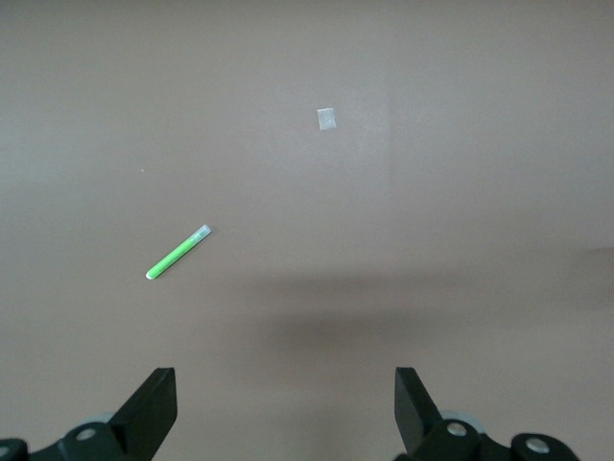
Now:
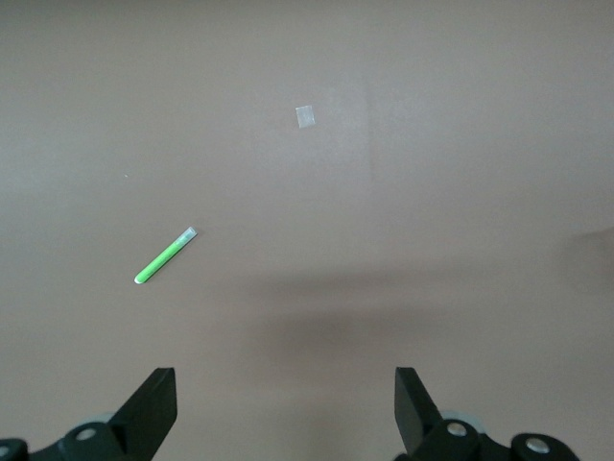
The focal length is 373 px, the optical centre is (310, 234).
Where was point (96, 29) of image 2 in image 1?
[120, 21]
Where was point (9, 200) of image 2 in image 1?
[22, 189]
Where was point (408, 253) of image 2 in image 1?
[423, 259]
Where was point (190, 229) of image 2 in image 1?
[205, 226]
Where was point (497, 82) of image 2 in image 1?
[520, 93]
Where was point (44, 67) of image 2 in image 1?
[65, 58]
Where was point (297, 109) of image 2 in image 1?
[319, 112]
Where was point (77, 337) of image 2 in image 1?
[84, 331]
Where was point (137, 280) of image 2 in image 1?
[149, 276]
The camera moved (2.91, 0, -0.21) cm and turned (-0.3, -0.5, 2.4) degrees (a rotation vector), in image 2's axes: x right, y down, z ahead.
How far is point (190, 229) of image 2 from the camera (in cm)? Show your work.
Same point in image 1: (205, 226)
Lens distortion: small
Corrected for the turn = (205, 226) rotated by (0.3, 0.5, -2.4) degrees = (208, 228)
Disparity in x = 208 - 190 = 18 px
Pixels from centre = 208 - 310 = -102 px
Depth = (focal length * move right - pixels from centre * move ahead) / disparity = (373 * 2.91 - (-102) * (-0.21)) / 18 = (1085.43 - 21.42) / 18 = 1064.01 / 18 = 59.1 cm
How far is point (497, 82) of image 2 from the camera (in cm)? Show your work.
Same point in image 1: (520, 93)
Lens distortion: small
Corrected for the turn = (520, 93) rotated by (0.3, 0.5, -2.4) degrees = (519, 81)
Disparity in x = 519 - 497 = 22 px
Pixels from centre = 519 - 310 = 209 px
Depth = (focal length * move right - pixels from centre * move ahead) / disparity = (373 * 2.91 - 209 * (-0.21)) / 22 = (1085.43 - (-43.89)) / 22 = 1129.32 / 22 = 51.3 cm
